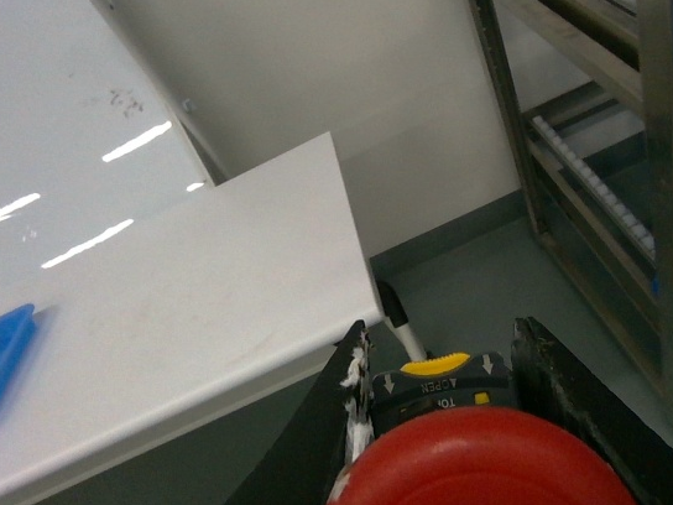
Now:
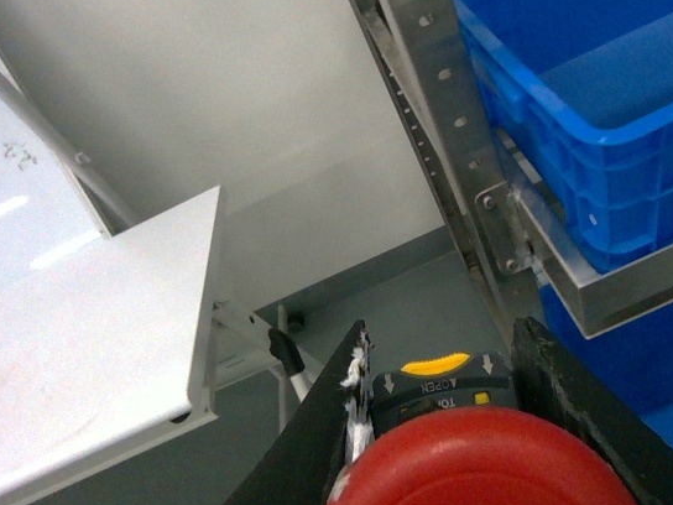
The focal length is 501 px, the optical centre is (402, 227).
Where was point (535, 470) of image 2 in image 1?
on the gripper
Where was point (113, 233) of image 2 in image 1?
[216, 182]
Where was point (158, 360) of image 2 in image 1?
[327, 280]
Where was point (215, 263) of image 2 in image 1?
[351, 197]
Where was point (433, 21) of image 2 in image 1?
out of view
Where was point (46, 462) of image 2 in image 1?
[230, 377]
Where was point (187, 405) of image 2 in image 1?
[378, 315]
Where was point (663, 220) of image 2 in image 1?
out of view
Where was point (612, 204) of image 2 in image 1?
out of view
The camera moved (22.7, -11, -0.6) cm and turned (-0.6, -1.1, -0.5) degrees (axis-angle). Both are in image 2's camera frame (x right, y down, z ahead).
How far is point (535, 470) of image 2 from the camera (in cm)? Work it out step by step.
In image 1: it moves with the camera, so can't triangulate
Depth ≈ 6.0 cm
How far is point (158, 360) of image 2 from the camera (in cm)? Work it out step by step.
In image 1: (327, 280)
Lens distortion: small
With the camera's turn undone = (327, 280) rotated by (0.6, 1.1, 0.5) degrees = (336, 274)
Disparity in x = 336 − 158 = 178 px
Pixels from centre = 336 − 402 = -66 px
Depth = (focal length × move right − pixels from centre × move ahead) ÷ disparity = (501 × 22.7 − (-66) × (-0.6)) ÷ 178 = (11372.7 − 39.6) ÷ 178 = 11333.1 ÷ 178 = 63.7 cm
